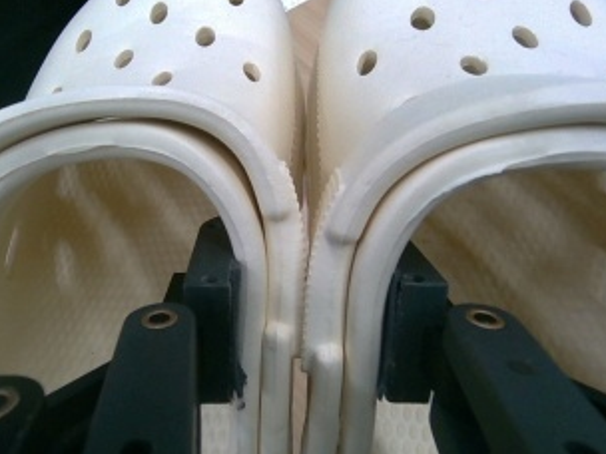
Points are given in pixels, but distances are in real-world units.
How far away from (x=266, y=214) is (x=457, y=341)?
3.9cm

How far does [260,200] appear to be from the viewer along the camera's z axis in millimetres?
82

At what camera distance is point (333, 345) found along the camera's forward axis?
3.30 inches

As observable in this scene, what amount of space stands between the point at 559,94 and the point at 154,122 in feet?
0.227

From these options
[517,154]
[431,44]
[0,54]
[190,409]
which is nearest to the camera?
[190,409]

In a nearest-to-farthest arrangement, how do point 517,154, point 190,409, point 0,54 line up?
1. point 190,409
2. point 517,154
3. point 0,54

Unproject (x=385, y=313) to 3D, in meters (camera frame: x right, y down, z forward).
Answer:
(0.015, 0.016, 0.083)

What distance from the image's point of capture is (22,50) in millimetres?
987

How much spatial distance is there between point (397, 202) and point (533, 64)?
0.153ft

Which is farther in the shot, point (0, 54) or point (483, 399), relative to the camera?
point (0, 54)

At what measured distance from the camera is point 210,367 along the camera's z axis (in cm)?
7.9

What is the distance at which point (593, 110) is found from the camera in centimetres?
7.4

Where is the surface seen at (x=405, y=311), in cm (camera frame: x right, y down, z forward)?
(1.8, 1.5, 7.9)

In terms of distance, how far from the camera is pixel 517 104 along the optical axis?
0.074 m

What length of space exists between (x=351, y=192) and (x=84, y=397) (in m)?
0.054

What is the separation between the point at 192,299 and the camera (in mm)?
74

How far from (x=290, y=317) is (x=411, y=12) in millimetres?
79

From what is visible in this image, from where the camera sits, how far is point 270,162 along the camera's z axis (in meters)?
0.081

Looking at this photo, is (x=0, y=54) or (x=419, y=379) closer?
(x=419, y=379)

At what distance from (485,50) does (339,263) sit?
0.057 meters

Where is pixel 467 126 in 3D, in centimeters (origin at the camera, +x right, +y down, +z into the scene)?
(2.7, -1.7, 7.5)

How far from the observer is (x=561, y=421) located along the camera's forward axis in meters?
0.054
